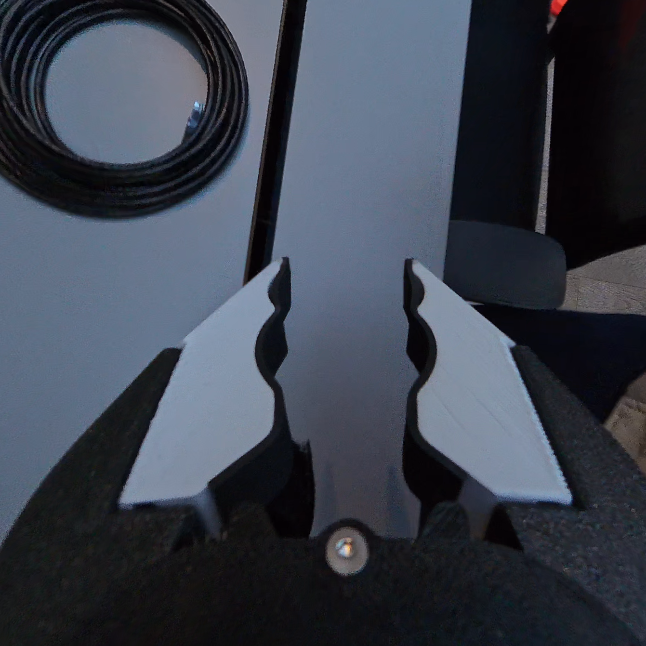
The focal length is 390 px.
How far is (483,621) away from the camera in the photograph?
4.6 centimetres

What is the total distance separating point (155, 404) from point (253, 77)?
358 mm

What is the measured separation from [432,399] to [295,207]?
0.301 meters

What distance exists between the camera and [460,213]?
586 mm

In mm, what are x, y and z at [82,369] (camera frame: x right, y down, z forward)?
(-190, 34, 331)

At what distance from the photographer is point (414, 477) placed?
0.078 metres

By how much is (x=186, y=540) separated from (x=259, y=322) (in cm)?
5.2

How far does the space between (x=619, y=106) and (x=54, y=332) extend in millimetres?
704

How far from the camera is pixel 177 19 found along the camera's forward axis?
324 millimetres

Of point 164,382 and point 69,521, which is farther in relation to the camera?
point 164,382

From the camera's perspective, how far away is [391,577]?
51 mm

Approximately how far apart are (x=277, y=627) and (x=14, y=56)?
43.5 centimetres

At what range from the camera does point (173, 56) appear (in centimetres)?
33.7

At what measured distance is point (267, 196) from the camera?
0.361 metres

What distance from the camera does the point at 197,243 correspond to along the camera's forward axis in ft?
1.115

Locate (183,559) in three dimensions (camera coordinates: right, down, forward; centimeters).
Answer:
(-1.8, 3.0, 5.4)

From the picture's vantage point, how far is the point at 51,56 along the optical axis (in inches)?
12.87

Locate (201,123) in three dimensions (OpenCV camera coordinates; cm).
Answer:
(-10.1, -17.1, 32.6)

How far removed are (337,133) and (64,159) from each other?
0.225 meters

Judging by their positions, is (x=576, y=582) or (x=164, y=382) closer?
(x=576, y=582)
